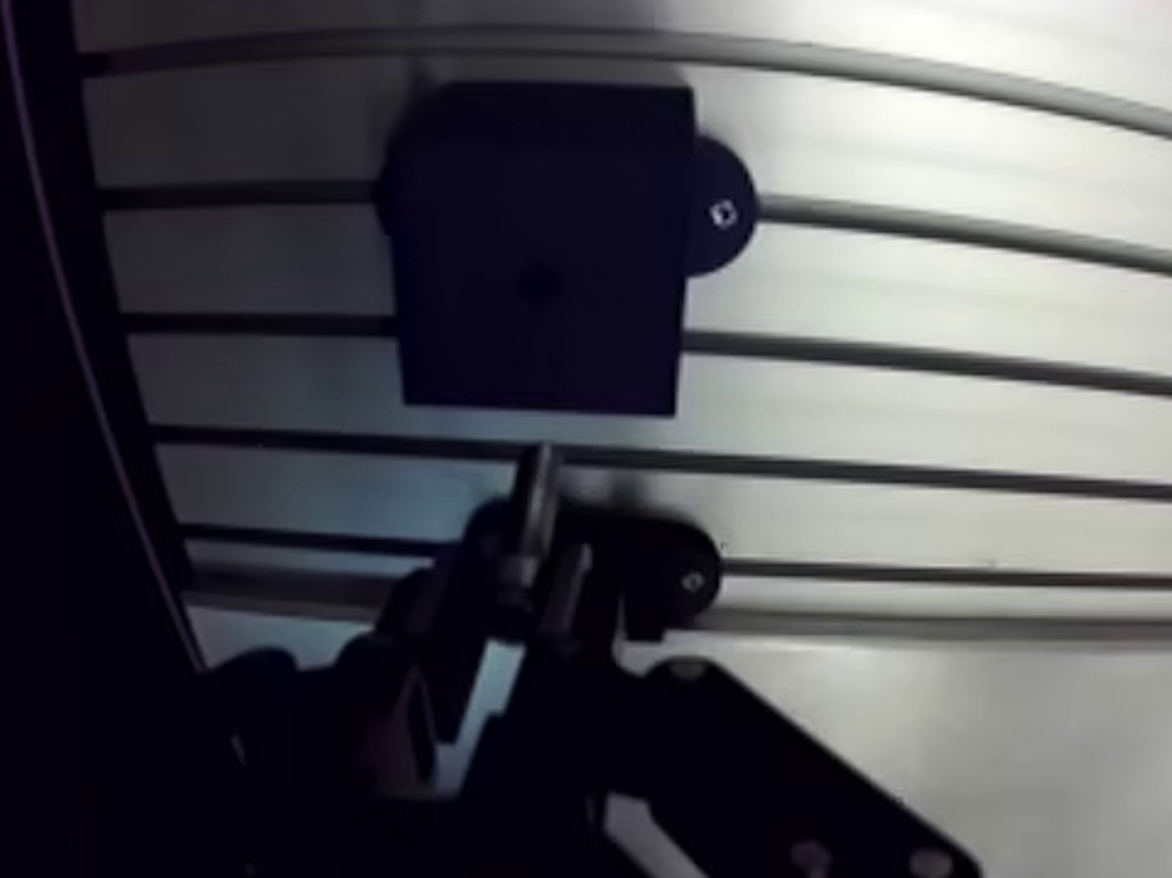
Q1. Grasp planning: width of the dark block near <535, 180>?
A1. ~7.3 cm.

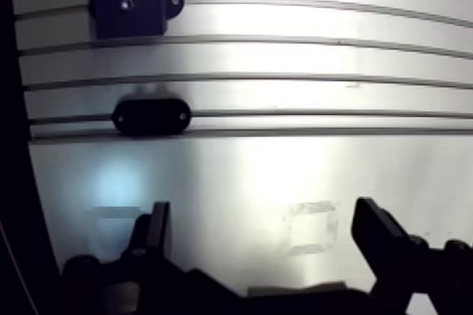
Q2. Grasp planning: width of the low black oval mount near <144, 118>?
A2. ~4.7 cm.

